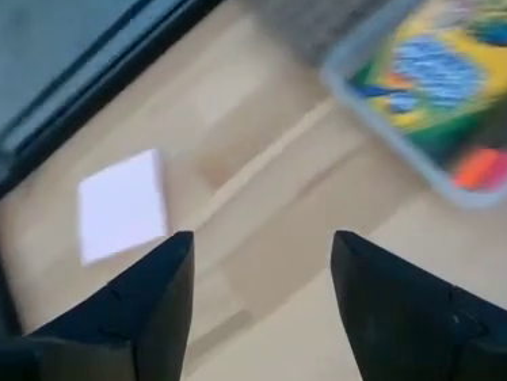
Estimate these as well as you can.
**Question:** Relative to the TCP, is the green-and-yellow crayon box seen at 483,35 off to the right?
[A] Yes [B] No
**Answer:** A

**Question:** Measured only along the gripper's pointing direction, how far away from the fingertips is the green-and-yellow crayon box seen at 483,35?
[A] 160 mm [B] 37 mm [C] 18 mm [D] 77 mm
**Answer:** A

